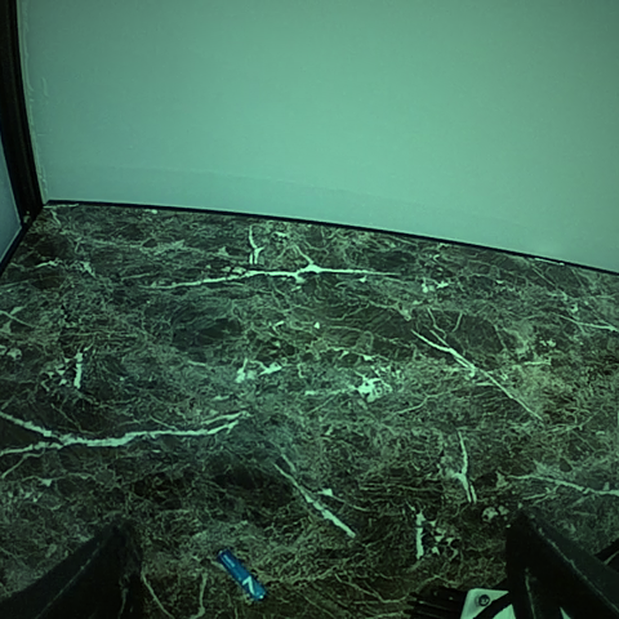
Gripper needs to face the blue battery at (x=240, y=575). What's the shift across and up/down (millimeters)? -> 54 millimeters left, 185 millimeters down
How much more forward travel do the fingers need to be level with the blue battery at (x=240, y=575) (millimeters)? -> 104 millimeters
